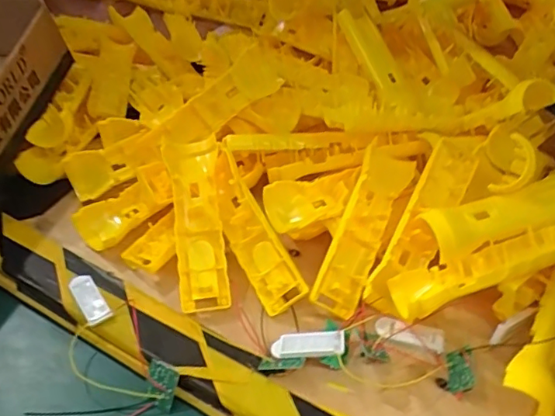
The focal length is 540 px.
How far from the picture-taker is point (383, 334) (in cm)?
45.4

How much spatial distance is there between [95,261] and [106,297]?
0.146 feet

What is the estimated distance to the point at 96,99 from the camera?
0.635 meters

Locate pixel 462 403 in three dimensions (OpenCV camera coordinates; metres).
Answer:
(0.144, 0.153, 0.422)

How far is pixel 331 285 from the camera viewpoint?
46.2cm

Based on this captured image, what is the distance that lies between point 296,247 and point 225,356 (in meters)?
0.136

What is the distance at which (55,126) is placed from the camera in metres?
0.557

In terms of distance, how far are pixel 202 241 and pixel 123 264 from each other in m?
0.077

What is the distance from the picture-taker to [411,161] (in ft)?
1.778

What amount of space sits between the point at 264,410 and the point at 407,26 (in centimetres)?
58.0

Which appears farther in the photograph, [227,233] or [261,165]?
[261,165]

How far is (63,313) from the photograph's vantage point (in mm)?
468

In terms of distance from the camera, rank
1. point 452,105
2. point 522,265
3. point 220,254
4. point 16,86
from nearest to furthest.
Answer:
point 522,265, point 220,254, point 16,86, point 452,105

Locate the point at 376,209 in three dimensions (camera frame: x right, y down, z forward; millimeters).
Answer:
(91, 2, 492)

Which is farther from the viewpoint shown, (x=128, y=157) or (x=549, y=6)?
(x=549, y=6)

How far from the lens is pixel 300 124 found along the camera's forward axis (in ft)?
1.947

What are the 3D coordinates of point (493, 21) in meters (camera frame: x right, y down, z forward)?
(0.338, -0.293, 0.846)

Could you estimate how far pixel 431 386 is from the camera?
0.431 m

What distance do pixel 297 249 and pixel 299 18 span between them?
0.371 meters

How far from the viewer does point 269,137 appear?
52.8 centimetres

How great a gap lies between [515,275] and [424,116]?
21.0 cm

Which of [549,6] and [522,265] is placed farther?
[549,6]

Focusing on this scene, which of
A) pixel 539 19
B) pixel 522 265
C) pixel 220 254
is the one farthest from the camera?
pixel 539 19
